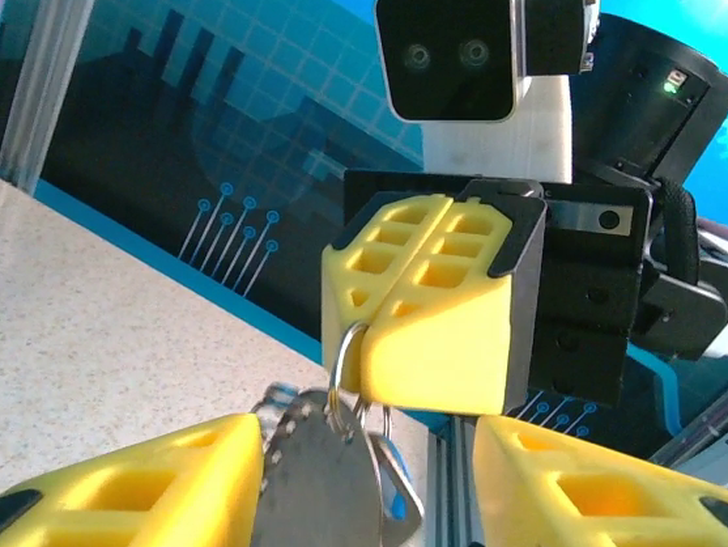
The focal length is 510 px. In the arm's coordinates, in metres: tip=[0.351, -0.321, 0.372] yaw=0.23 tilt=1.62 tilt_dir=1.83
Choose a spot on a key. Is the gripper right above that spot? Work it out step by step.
Key: pixel (318, 511)
Where the gripper would land: (330, 492)
Error right in the picture ≈ 0.000 m
Error up in the picture ≈ 0.000 m
Picture right, in the arm's axes = (cos(yaw), sin(yaw)) = (cos(0.23), sin(0.23)) = (0.974, 0.228)
Picture up, in the arm's axes = (-sin(yaw), cos(yaw)) = (-0.228, 0.974)
Move = error right × picture right + error up × picture up = 0.000 × (0.974, 0.228) + 0.000 × (-0.228, 0.974) = (0.000, 0.000) m
Goal = tip + move = (0.351, -0.321) + (0.000, 0.000) = (0.351, -0.321) m
Length of the move = √(0.000² + 0.000²) = 0.000 m
Lined up (within 0.02 m)? 0.000 < 0.02, so yes
